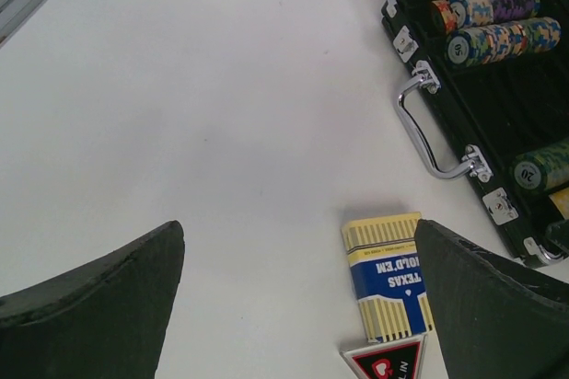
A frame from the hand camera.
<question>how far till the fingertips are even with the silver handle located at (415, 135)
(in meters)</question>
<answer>~0.194 meters</answer>
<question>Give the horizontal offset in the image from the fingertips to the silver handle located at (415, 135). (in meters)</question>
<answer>0.109 meters to the right</answer>
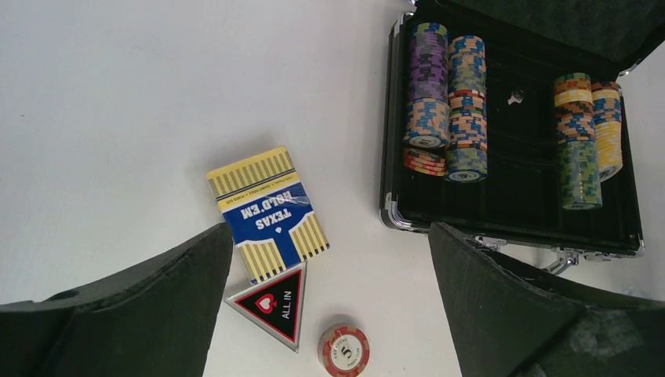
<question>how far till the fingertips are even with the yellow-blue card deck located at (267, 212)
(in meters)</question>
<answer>~0.072 meters</answer>
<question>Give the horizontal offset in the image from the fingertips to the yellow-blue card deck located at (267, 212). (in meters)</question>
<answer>0.051 meters to the left</answer>
